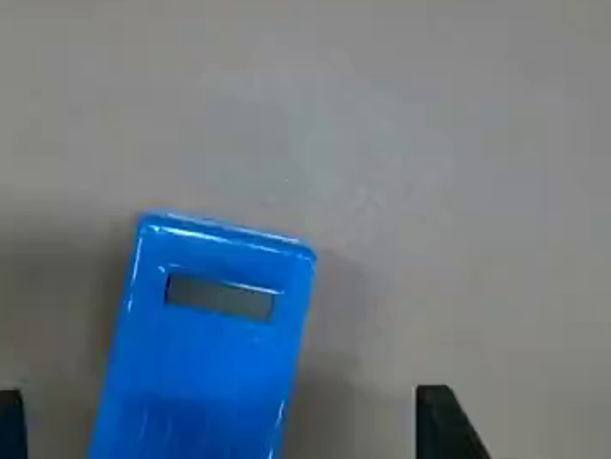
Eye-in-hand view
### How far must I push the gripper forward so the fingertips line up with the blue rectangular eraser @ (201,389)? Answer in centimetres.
approx. 2.5 cm

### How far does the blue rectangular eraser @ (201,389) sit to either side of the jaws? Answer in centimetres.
left by 0.8 cm

